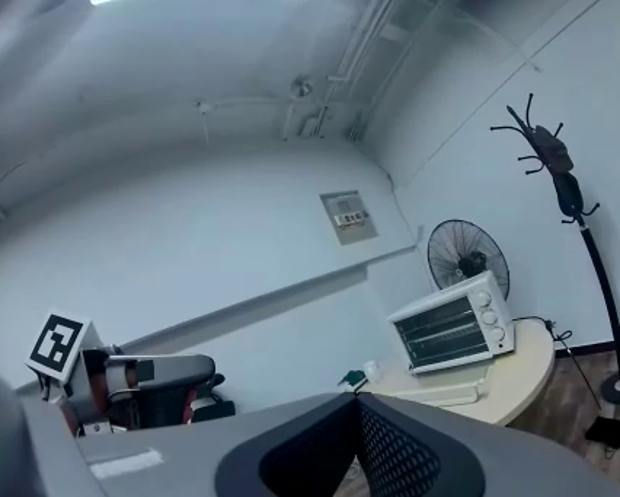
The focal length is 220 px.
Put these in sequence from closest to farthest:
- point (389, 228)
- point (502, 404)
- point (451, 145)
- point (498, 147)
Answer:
point (502, 404) → point (498, 147) → point (451, 145) → point (389, 228)

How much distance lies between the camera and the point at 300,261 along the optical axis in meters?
1.758

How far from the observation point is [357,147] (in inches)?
99.48

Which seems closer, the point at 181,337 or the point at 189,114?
the point at 181,337

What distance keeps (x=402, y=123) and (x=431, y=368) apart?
7.415ft

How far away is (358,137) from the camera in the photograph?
2.579 m

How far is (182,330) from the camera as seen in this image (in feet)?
4.891

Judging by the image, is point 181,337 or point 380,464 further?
point 181,337

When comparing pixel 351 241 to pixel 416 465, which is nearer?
pixel 416 465

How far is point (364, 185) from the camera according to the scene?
7.481ft

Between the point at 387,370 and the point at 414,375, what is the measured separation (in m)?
0.227

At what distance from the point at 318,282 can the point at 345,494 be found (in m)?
1.555

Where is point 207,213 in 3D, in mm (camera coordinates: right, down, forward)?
(-813, -287, 1764)

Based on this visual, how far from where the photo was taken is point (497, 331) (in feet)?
1.567

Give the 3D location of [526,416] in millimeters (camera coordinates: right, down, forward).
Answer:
(1360, 1055, 721)

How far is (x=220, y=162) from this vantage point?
6.580 ft

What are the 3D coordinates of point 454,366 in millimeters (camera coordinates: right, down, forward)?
(506, 414, 597)

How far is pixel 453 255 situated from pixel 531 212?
67.2 centimetres

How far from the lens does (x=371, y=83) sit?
2.030 m

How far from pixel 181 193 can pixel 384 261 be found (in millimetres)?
1871

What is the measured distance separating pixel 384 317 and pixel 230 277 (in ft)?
4.303

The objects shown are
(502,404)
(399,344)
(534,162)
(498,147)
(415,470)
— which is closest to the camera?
(415,470)

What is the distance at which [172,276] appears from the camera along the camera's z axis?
59.48 inches
